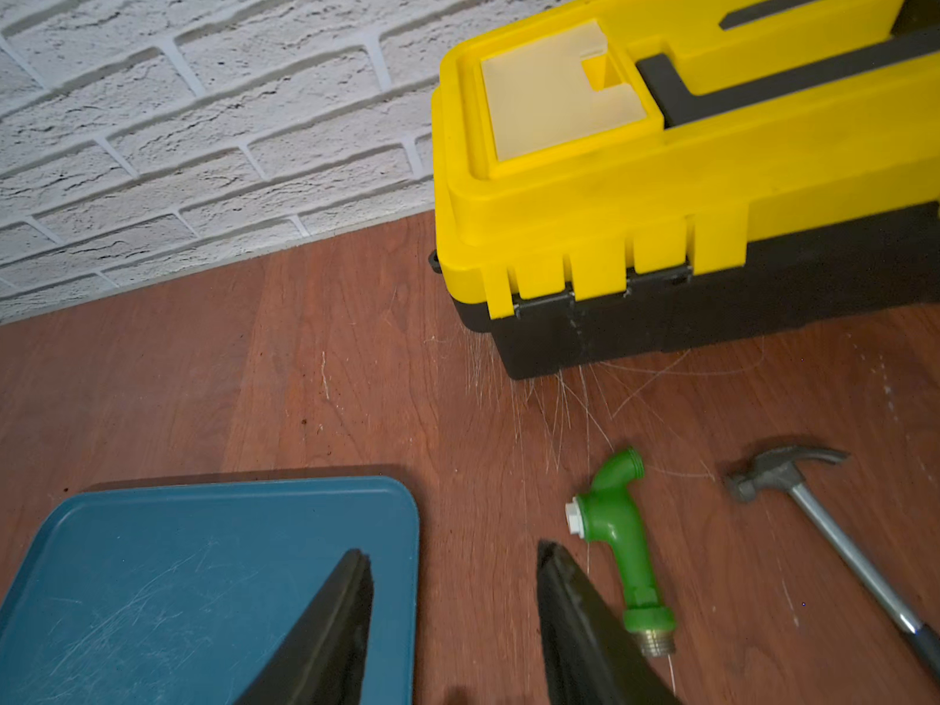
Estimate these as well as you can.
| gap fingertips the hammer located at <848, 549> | 243 mm. |
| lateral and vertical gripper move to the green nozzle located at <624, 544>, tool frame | Right by 94 mm, then down by 108 mm. |
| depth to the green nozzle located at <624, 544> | 227 mm. |
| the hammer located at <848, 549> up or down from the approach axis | Down. |
